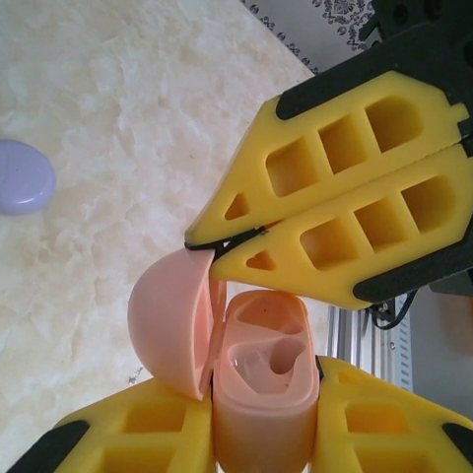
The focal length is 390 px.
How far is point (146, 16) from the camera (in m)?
0.387
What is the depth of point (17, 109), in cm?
27.1
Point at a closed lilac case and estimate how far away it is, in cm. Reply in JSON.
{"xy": [11, 175], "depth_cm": 23.6}
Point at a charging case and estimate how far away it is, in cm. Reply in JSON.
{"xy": [259, 419], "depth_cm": 6.6}
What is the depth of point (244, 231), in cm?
8.9
